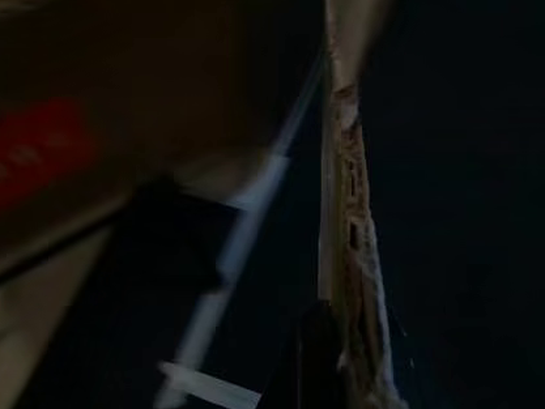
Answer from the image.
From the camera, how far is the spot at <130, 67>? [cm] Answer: 31.3 cm
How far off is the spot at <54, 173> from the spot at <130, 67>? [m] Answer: 0.086 m
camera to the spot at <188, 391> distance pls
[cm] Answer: 67.1 cm
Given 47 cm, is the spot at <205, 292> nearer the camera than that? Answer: no
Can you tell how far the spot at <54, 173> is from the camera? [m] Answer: 0.343 m
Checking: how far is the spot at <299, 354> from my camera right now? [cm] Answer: 7.8 cm
